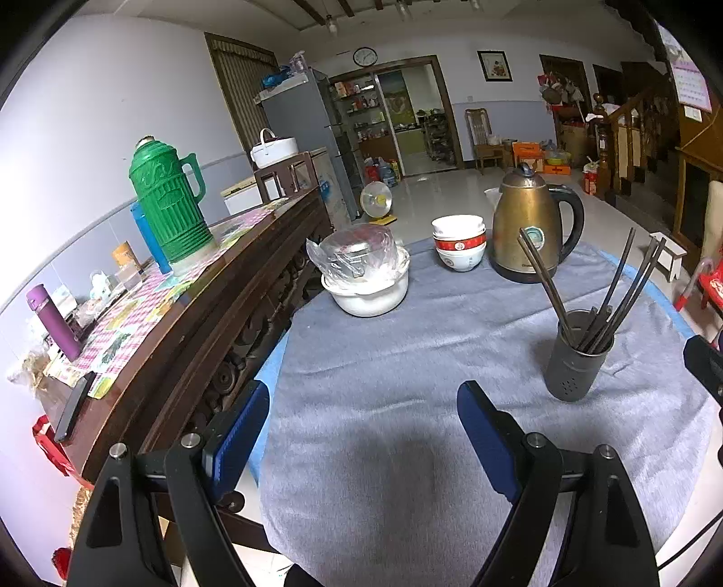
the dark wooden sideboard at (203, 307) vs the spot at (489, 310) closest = the dark wooden sideboard at (203, 307)
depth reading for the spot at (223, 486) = 6 centimetres
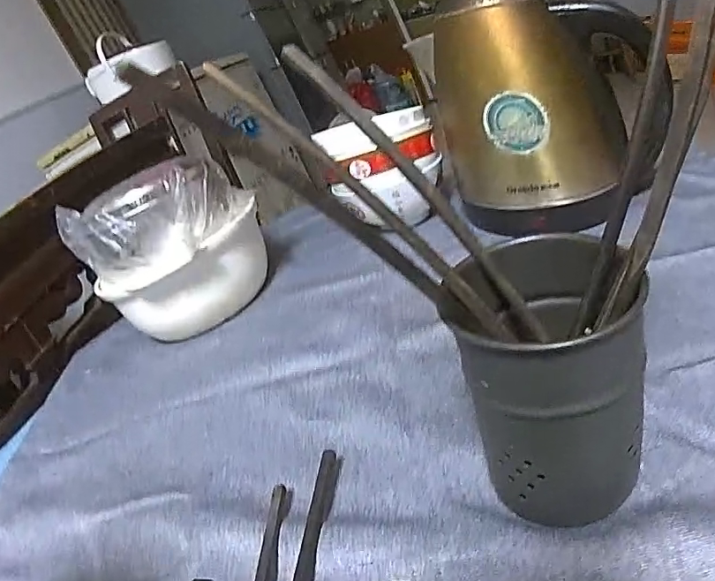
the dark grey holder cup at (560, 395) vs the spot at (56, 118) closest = the dark grey holder cup at (560, 395)
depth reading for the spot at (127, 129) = 159 centimetres
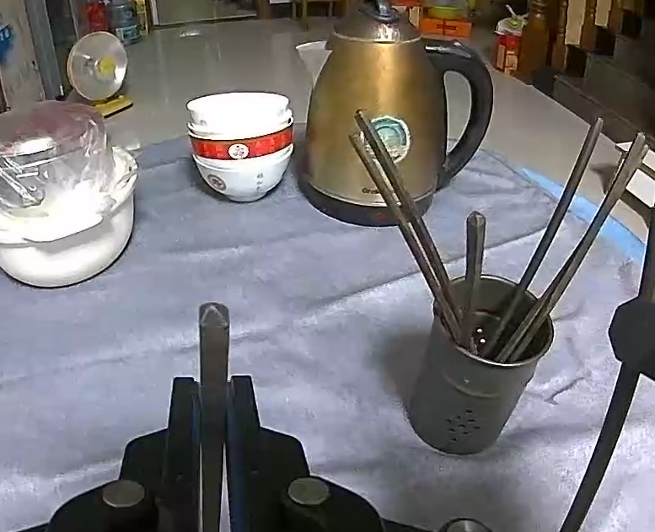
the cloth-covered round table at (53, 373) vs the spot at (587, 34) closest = the cloth-covered round table at (53, 373)
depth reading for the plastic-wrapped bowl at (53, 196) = 40 centimetres
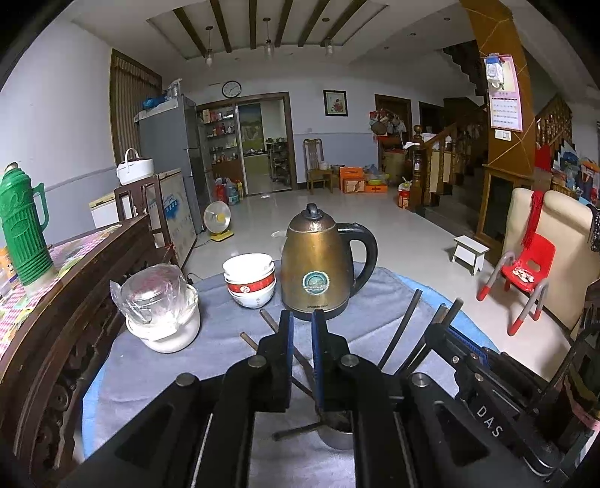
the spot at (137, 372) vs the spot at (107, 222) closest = the spot at (137, 372)
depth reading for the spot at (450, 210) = 245 centimetres
